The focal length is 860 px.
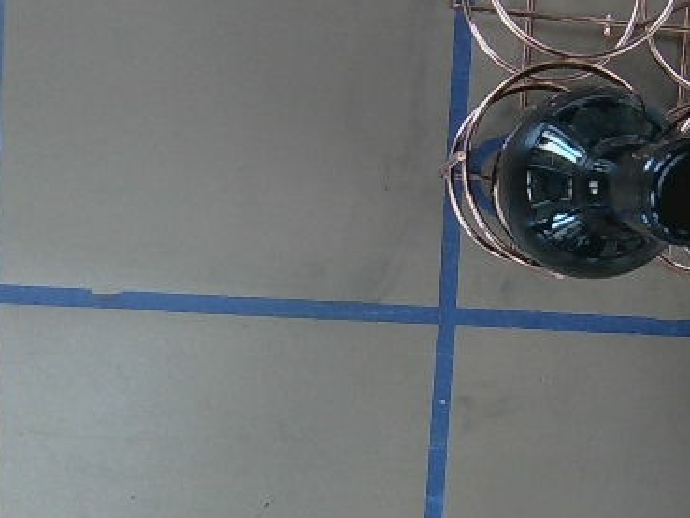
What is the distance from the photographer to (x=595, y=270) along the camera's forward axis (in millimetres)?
310

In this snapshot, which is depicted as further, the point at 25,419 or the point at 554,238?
the point at 25,419

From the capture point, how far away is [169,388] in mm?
481

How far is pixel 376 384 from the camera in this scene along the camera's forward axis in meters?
0.476

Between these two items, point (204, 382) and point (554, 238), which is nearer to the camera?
point (554, 238)

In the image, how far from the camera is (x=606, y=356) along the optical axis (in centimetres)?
47.0

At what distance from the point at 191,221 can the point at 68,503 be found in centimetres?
16.8

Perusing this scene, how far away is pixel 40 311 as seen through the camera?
1.577 feet

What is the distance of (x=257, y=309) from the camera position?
476 millimetres

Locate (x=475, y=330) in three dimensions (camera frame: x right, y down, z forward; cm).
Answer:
(7.2, 3.9, 47.3)

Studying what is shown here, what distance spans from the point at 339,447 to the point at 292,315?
0.078m

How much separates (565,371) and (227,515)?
0.204 meters

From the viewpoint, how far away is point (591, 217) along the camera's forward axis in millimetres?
284

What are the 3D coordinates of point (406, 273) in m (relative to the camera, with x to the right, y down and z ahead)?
(0.034, 0.008, 0.472)

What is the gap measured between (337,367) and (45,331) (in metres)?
0.156

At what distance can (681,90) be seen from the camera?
458mm

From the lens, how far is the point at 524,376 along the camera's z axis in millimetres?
473

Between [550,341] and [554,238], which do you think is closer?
[554,238]

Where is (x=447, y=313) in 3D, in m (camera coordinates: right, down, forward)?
(0.057, 0.030, 0.473)

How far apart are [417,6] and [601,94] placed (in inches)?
7.20

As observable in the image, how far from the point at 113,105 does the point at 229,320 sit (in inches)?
5.03
